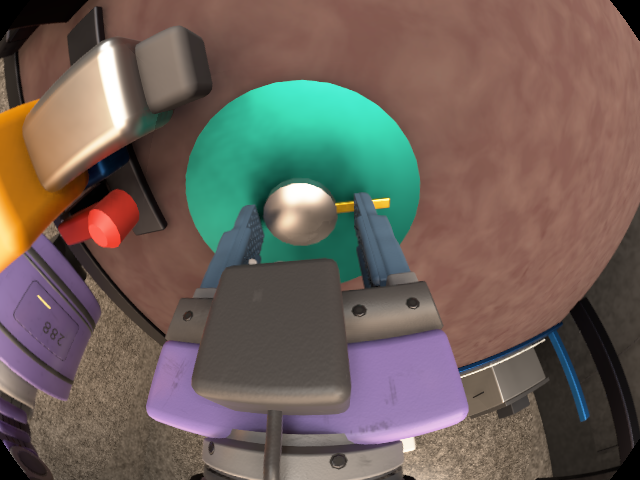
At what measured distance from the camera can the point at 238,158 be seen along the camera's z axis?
0.446ft

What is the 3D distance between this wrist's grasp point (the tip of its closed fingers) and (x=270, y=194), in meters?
0.029

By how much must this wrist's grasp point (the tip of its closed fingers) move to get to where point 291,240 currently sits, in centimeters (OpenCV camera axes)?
(-1.1, 1.8, 0.8)

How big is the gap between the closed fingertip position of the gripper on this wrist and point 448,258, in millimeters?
165

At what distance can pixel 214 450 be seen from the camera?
34 millimetres

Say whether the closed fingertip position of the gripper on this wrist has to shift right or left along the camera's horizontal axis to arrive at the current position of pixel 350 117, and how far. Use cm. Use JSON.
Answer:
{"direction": "right", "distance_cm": 2.8}

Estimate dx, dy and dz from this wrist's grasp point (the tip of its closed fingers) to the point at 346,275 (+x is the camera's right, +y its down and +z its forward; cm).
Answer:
(3.4, 5.0, 5.3)

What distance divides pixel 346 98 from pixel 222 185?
101 mm

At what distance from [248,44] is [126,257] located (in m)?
0.263

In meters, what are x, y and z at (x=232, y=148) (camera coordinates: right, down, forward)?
(-0.057, -0.059, 0.131)

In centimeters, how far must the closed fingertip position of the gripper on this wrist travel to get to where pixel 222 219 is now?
6.7

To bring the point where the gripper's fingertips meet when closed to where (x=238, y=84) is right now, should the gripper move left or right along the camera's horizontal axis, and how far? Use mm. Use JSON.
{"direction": "left", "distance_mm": 42}

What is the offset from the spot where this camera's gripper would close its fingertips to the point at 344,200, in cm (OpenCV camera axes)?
(2.7, -1.1, 0.2)

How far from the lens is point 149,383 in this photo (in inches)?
60.95

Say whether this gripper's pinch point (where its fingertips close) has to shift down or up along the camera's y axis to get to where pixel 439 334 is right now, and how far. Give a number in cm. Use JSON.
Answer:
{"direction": "down", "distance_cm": 4.5}

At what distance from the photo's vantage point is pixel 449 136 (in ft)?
0.451

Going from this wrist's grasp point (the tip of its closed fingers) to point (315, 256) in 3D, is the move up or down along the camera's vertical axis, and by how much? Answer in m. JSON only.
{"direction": "down", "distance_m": 0.031}

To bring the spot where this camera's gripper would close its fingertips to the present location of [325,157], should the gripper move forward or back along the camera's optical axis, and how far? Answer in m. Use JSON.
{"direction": "back", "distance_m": 0.019}

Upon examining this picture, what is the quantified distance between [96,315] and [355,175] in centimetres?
62.1

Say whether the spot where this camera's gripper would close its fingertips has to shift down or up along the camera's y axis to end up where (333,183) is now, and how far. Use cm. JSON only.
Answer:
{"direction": "up", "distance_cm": 2.1}
